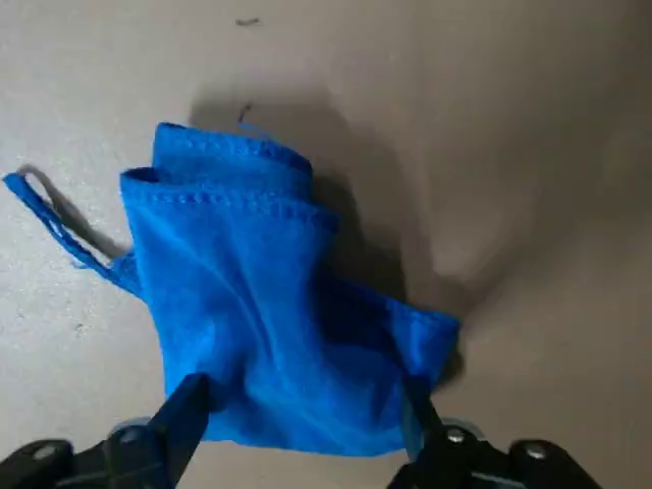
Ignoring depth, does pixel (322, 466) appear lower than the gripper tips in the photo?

Yes.

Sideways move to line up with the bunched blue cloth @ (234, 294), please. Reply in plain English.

Measured sideways from the fingers, the position of the bunched blue cloth @ (234, 294) is 22 millimeters to the left.

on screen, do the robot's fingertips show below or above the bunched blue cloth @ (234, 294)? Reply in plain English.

The robot's fingertips appear below the bunched blue cloth @ (234, 294) in the photo.

